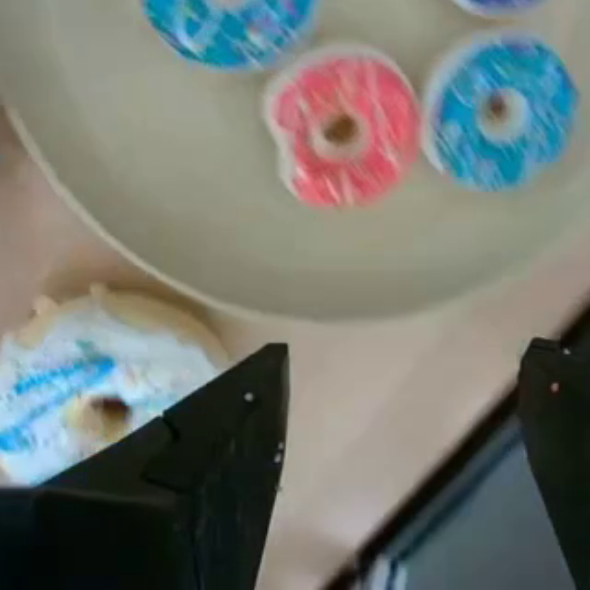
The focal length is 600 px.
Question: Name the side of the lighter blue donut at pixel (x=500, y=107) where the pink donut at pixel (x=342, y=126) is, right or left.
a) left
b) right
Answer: a)

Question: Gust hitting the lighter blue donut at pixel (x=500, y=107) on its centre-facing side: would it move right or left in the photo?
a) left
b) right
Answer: b)

